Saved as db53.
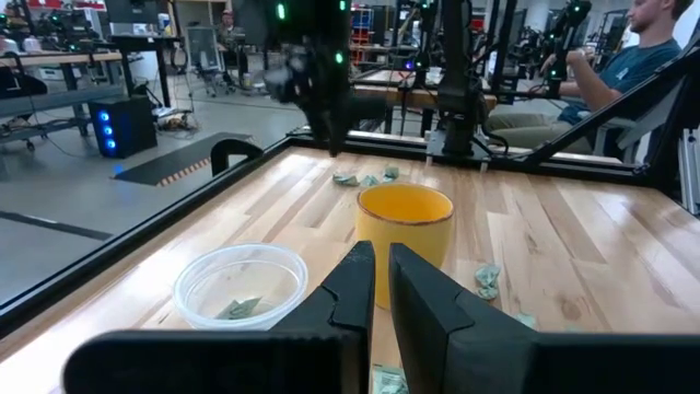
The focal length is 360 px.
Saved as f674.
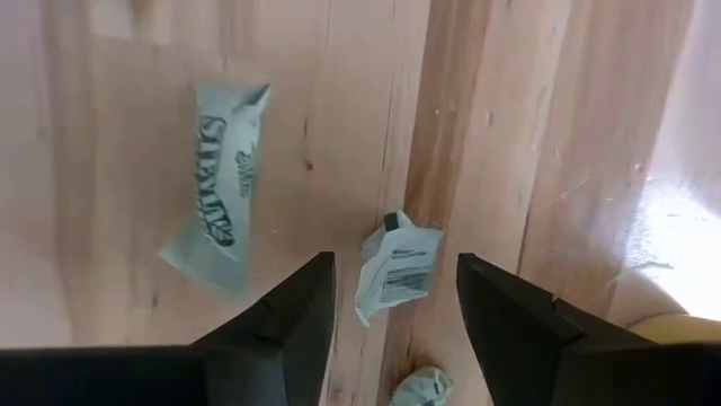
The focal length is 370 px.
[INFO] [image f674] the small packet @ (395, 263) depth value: 10.3cm
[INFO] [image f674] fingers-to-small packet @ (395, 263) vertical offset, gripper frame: up: 0.4cm
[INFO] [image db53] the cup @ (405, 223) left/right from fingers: right: 3.1cm
